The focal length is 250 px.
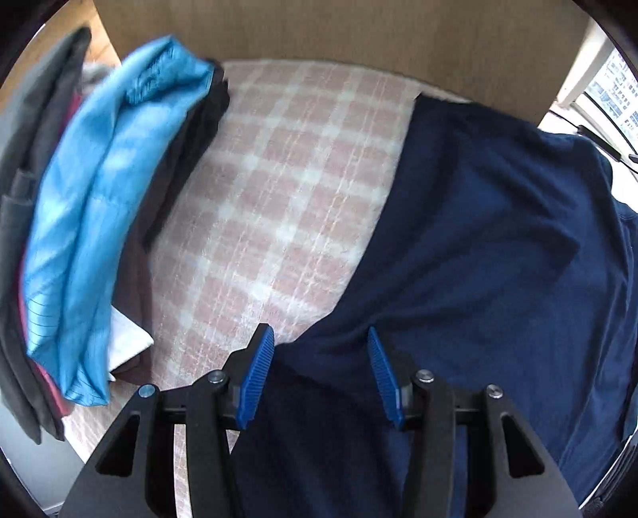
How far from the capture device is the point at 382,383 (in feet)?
0.275

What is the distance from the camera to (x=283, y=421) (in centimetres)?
11.4

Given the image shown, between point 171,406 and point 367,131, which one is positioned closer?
point 171,406

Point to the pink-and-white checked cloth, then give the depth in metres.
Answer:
(287, 191), 0.143 metres

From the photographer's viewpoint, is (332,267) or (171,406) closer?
(171,406)

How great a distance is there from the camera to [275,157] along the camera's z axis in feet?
0.488

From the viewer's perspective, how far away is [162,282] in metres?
0.137

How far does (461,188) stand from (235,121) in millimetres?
167

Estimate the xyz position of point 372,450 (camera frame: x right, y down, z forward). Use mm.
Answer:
(30, 102, 104)

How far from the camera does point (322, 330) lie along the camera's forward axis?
0.124 metres

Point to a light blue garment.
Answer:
(108,207)

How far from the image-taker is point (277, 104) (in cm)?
15.8

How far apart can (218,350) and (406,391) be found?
4.13 inches

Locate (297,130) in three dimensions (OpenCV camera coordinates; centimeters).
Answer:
(-1.4, -9.1, 15.1)

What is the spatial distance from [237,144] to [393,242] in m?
0.125

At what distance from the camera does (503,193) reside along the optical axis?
0.123m

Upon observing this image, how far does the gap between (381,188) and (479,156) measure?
0.075 meters

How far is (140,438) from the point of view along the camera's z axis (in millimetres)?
40
